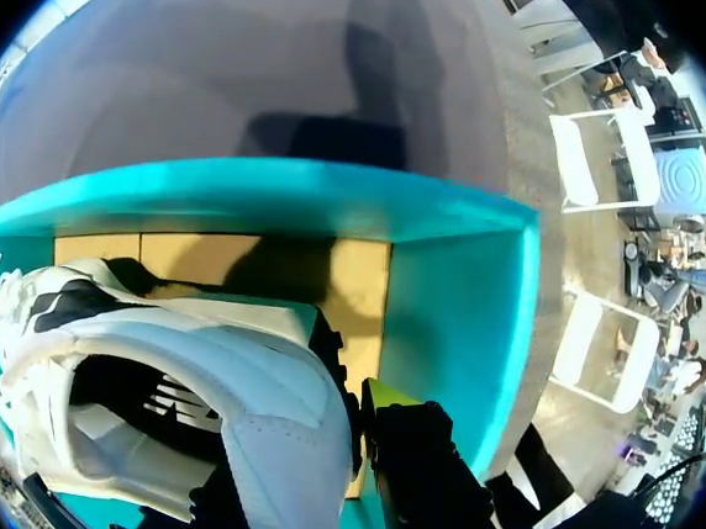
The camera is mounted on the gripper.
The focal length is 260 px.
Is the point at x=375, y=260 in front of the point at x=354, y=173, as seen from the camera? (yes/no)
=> no
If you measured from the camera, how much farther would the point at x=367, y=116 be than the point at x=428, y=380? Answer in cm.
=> 7.7
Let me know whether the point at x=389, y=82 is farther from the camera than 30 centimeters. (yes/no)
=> no
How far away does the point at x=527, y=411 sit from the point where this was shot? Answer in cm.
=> 25.9
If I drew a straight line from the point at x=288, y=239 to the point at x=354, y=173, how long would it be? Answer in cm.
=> 13.7
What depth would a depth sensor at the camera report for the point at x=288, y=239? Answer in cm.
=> 19.0
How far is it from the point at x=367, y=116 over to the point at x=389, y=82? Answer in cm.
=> 5.3
